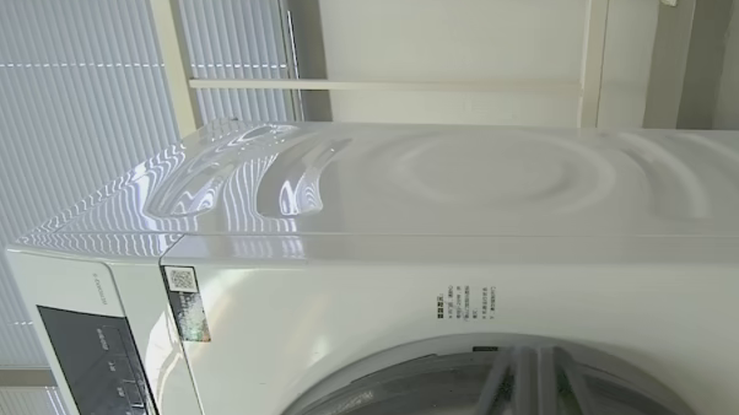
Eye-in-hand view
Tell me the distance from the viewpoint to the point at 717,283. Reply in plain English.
The distance between the lens and the point at 717,283 is 0.398 m.

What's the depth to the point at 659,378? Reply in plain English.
The point at 659,378 has a depth from the camera of 0.439 m.

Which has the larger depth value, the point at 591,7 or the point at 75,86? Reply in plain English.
Of the two, the point at 591,7 and the point at 75,86, the farther is the point at 75,86.

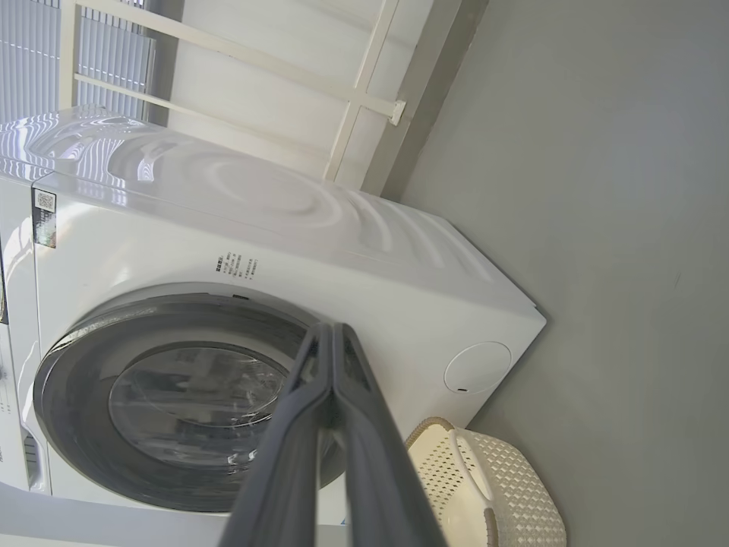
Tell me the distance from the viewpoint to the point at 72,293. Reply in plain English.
The distance between the lens and the point at 72,293 is 0.394 m.

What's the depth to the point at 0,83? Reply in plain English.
The point at 0,83 has a depth from the camera of 0.890 m.

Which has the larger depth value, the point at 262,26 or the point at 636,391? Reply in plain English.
Of the two, the point at 262,26 and the point at 636,391, the farther is the point at 262,26.

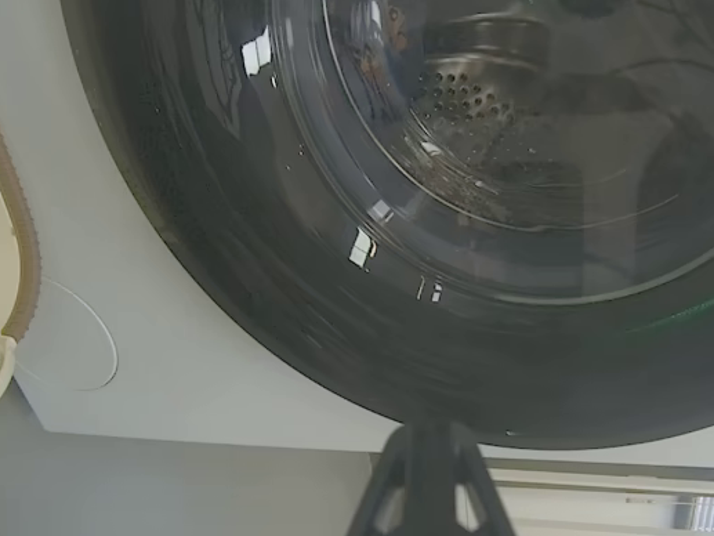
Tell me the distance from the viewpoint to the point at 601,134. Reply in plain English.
The distance between the lens and the point at 601,134 is 0.367 m.

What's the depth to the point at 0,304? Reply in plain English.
The point at 0,304 has a depth from the camera of 0.438 m.

